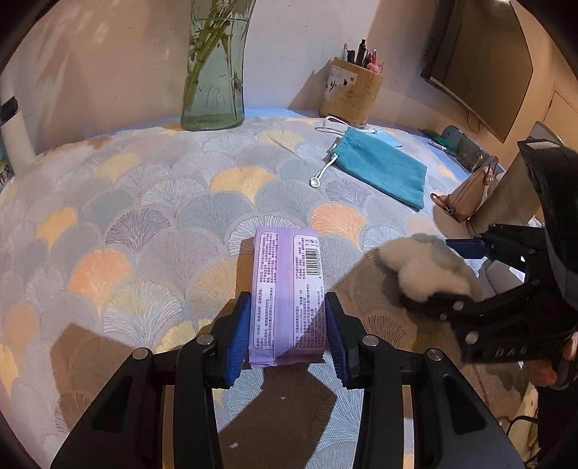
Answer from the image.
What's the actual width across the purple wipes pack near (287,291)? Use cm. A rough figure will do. 4 centimetres.
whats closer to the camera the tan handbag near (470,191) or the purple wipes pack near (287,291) The purple wipes pack.
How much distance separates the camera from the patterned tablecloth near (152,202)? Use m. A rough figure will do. 0.16 metres.
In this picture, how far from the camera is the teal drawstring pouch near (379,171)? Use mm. 246 millimetres.
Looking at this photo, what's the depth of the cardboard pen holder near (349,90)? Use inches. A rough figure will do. 11 inches.
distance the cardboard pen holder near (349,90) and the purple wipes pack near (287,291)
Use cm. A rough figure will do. 34 centimetres.
